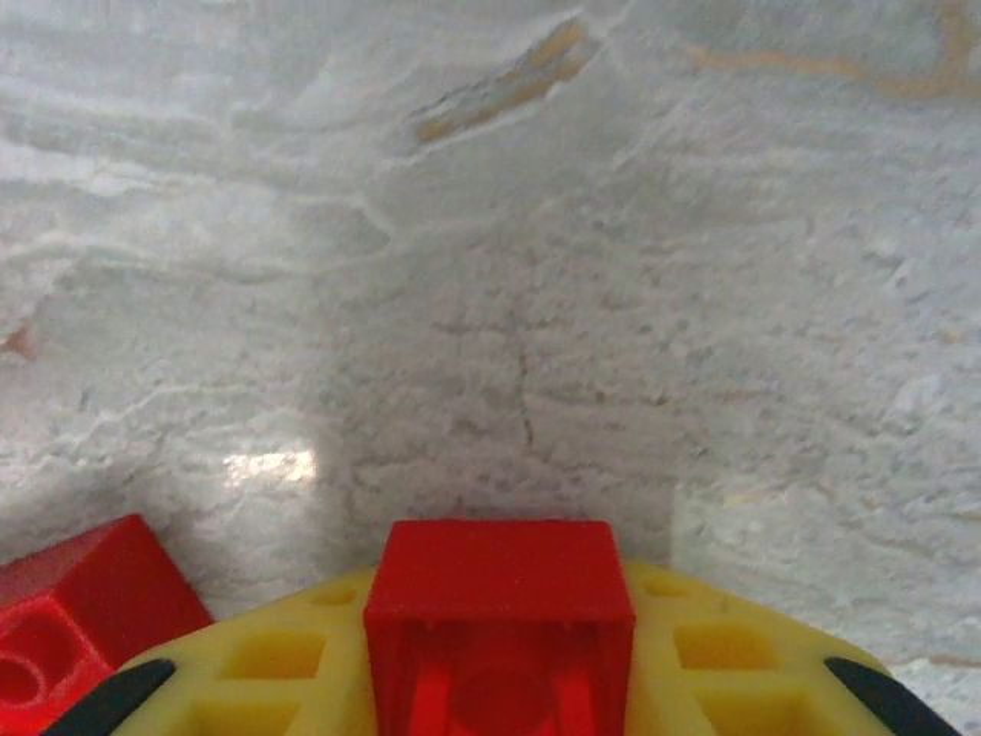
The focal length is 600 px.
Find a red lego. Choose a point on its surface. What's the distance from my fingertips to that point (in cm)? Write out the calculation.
Where the fingertips would meet: at (499, 595), depth ≈ 9.3 cm
Red lego: at (498, 621), depth ≈ 6.8 cm
Ahead = object depth - fingertip depth = 6.8 - 9.3 = -2.5 cm
Right of the fingertips ≈ 0.0 cm
Down from the fingertips ≈ -0.7 cm
Straight-line distance = √(ahead² + right² + down²) = √((-2.5)² + 0.0² + (-0.7)²) = 2.6 cm
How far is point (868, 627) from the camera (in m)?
0.10
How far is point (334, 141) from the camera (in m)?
0.07
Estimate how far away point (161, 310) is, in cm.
8.3
